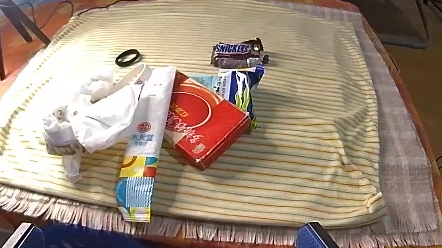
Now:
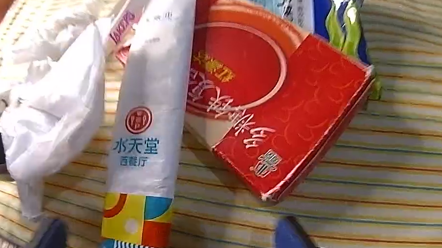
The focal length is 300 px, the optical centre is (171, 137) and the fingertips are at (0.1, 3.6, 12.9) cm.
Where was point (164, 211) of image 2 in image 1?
[154, 163]
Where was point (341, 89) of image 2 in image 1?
[233, 121]
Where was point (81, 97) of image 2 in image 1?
[126, 117]
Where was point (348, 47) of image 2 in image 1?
[242, 106]
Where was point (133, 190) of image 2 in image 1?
[140, 154]
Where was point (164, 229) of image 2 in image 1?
[153, 170]
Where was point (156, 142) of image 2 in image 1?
[152, 136]
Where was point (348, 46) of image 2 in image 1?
[243, 106]
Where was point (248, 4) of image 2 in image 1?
[198, 84]
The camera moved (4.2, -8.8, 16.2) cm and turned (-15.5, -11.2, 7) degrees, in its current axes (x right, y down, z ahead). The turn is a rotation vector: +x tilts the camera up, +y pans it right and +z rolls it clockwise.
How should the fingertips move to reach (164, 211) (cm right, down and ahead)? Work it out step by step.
Same point in image 1: (154, 163)
Lens distortion: small
Without the rotation = (154, 163) rotated by (15.5, 11.2, -7) degrees = (212, 79)
Parallax in y = 79 - 211 = -132 px
Pixels from centre = 79 - 137 = -58 px
Depth = (focal length * move down - pixels from centre * move ahead) / parallax = (300 * (-8.8) - (-58) * 16.2) / (-132) = (-2640 - (-939.6)) / (-132) = -1700.4 / (-132) = 12.9 cm
Right of the camera = (x - centre x) * depth / focal length = (164 - 171) * 12.9 / 300 = -0.3 cm
Down from the camera = (y - centre y) * depth / focal length = (211 - 137) * 12.9 / 300 = 3.2 cm
From the fingertips = (right, down, depth) - fingertips = (-0.3, 3.2, 12.9) - (0.1, 3.6, 12.9) = (-0.4, -0.4, 0.0) cm
Would the fingertips close on that exact spot? yes
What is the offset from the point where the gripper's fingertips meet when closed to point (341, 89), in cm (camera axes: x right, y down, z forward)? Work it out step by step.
Same point in image 1: (233, 121)
Lens distortion: significant, but it mostly cancels in the depth
Without the rotation = (233, 121) rotated by (15.5, 11.2, -7) degrees = (295, 20)
Parallax in y = 20 - 89 = -69 px
Pixels from centre = 20 - 137 = -117 px
Depth = (focal length * move down - pixels from centre * move ahead) / parallax = (300 * (-8.8) - (-117) * 16.2) / (-69) = (-2640 - (-1895.4)) / (-69) = -744.6 / (-69) = 10.8 cm
Right of the camera: about 7.0 cm
Down from the camera: about -2.0 cm
From the fingertips = (right, down, depth) - fingertips = (7.0, -2.0, 10.8) - (0.1, 3.6, 12.9) = (6.9, -5.6, -2.1) cm
Would the fingertips close on that exact spot? no
